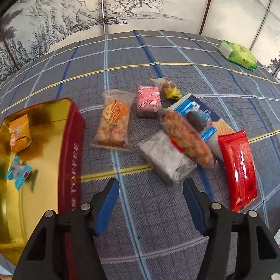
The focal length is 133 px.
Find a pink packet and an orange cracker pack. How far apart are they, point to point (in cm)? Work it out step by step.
Pink packet: at (148, 100), depth ≈ 17.6 cm
Orange cracker pack: at (114, 120), depth ≈ 16.4 cm
Gap across the image ≈ 5.4 cm
Depth gap = 17.6 − 16.4 = 1.2 cm
Distance = √(gap across the image² + depth gap²) = √(5.4² + 1.2²) = 5.5 cm
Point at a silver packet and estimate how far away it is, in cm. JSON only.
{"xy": [166, 159], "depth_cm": 14.0}
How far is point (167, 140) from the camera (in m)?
0.149
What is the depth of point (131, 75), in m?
0.231
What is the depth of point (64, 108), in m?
0.153
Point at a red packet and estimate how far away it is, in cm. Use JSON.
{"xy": [238, 168], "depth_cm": 14.6}
